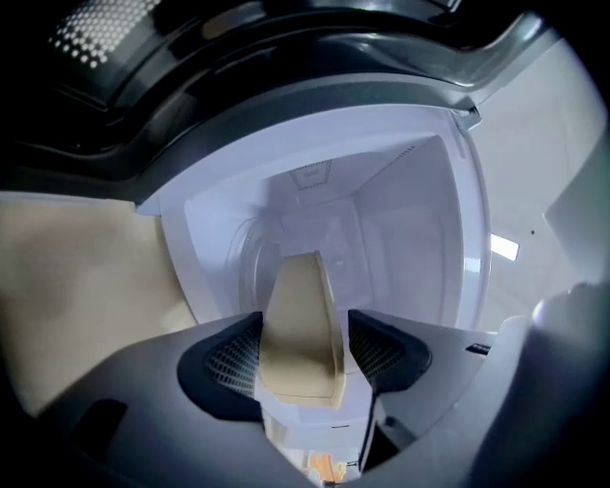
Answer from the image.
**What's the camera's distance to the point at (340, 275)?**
13.3 in

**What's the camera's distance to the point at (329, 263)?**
13.2 in

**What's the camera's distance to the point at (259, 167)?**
2.9 in

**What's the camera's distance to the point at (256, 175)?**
3.2 in

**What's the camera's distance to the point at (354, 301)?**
13.4 in

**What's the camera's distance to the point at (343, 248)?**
12.9 in

